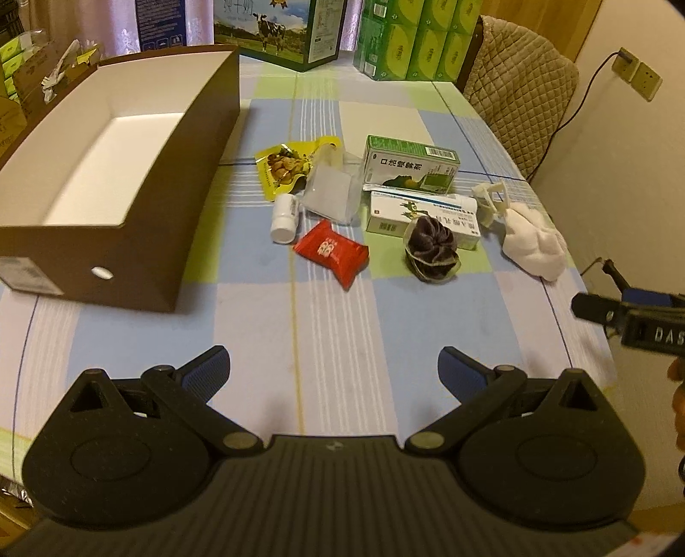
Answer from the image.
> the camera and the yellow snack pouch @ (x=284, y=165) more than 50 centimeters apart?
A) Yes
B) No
B
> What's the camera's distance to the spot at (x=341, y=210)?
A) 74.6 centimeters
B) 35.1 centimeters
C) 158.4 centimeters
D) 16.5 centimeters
B
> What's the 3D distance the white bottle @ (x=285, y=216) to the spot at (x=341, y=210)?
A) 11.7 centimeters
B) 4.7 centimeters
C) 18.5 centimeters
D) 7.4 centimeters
D
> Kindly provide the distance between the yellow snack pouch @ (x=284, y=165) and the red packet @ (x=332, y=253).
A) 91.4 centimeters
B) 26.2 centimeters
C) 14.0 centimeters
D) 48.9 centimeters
C
